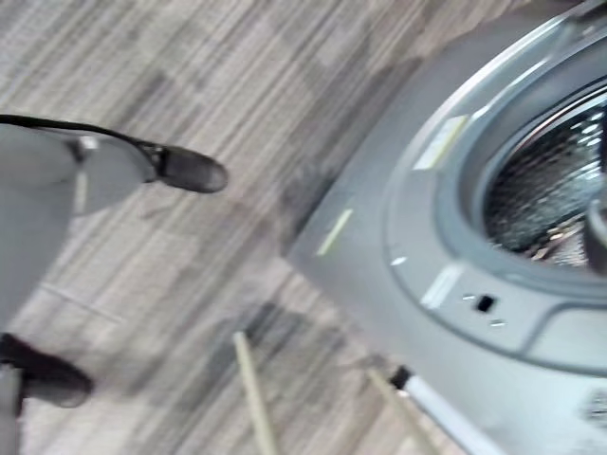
A string stretched from the point at (70,187) to the point at (193,97) would measure 42.1 cm.
The segment joining the point at (369,131) and the point at (386,100) has a length of 10.6 cm.
In terms of distance to the camera, between the point at (281,67) and the point at (386,100) the larger belongs to the point at (386,100).
The distance from the camera to the point at (504,321) comes out to 25.1 cm.
Out of the point at (345,150) and the point at (193,97), closest to the camera is the point at (193,97).
By my estimate, the point at (369,131) is 69.6 cm from the camera.
Seen from the camera, the point at (70,187) lies at a depth of 20.1 cm.
